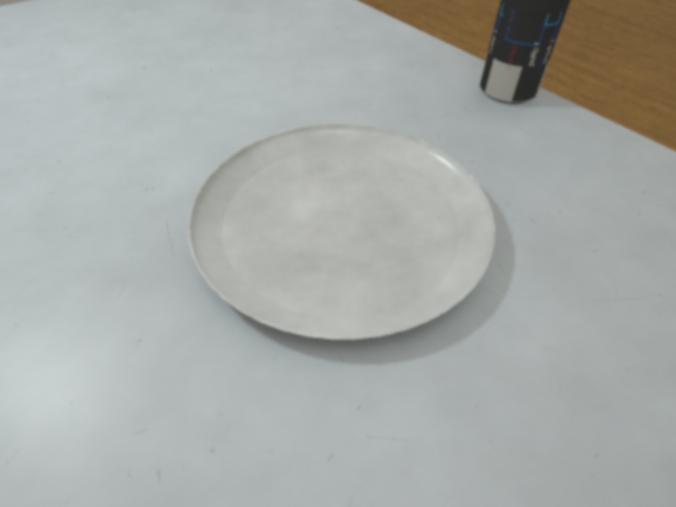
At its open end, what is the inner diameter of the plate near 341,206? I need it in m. Roughly 0.19 m.
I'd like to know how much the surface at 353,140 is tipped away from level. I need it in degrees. Roughly 25 deg.
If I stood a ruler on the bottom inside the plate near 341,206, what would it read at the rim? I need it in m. Roughly 0.01 m.
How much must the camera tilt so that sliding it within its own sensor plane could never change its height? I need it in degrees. Roughly 41 deg.
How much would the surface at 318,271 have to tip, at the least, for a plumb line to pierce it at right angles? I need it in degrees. Roughly 0 deg.
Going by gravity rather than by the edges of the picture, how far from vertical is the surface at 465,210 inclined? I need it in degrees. Roughly 67 deg.
